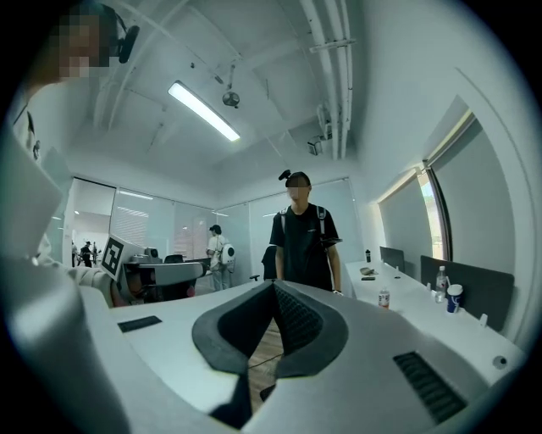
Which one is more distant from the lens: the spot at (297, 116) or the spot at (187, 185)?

The spot at (187, 185).

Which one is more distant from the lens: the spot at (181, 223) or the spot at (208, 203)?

The spot at (208, 203).

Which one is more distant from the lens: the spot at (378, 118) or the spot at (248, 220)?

The spot at (248, 220).

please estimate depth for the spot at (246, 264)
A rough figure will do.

~2.9 m.

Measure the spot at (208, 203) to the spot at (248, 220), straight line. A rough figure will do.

~1.2 m.

